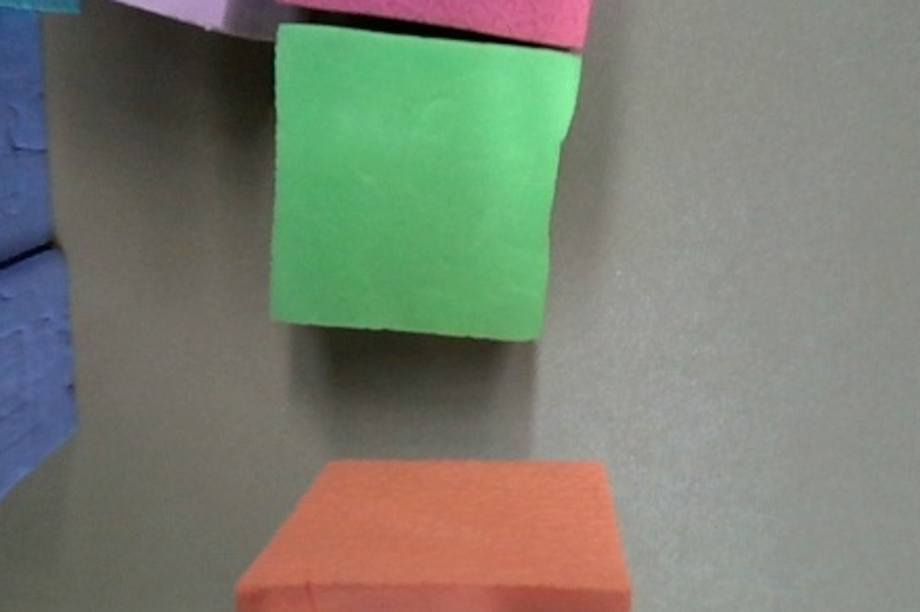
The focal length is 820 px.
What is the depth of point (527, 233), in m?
0.166
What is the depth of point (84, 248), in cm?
23.2
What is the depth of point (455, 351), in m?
0.237
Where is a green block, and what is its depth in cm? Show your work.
Position in the image: (420, 143)
Edges: (407, 330), (430, 39)
Span in pixels = √((430 - 407)² + (330 - 39)²) = 292 px
Real span ≈ 5.8 cm
Distance = focal length × real span / span in pixels = 820 × 5.8 / 292 = 16.3 cm
